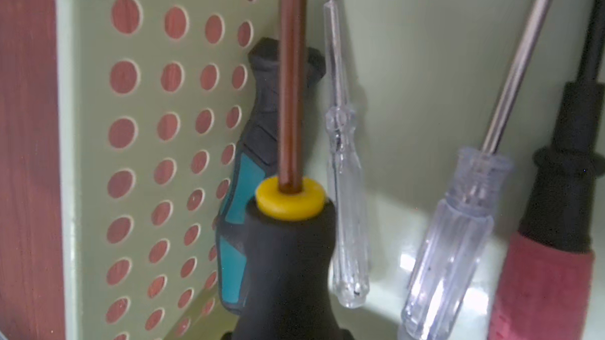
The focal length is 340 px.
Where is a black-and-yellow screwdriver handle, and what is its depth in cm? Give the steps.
Position in the image: (286, 337)
Endpoints: (237, 322), (335, 320)
Size in the image = sqrt((335 - 237)**2 + (322 - 320)**2) = 98 px
Actual size ~ 2.0 cm
Depth = focal length * actual size / size in the image = 340 * 2.0 / 98 = 6.9 cm
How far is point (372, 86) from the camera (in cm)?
12.1
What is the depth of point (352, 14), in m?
0.119
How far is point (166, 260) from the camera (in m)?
0.129
